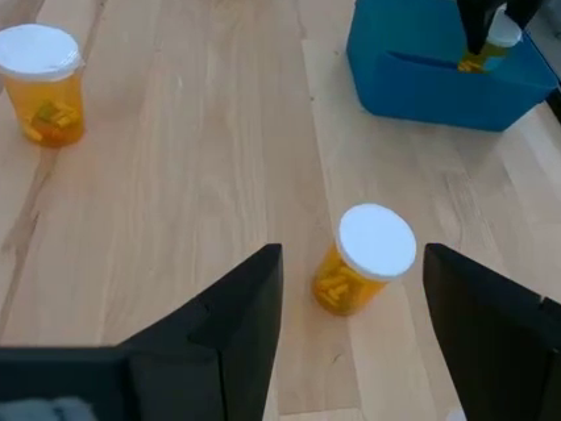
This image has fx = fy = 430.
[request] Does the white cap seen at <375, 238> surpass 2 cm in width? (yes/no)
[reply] Yes
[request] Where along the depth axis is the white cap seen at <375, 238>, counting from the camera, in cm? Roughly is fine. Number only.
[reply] 23
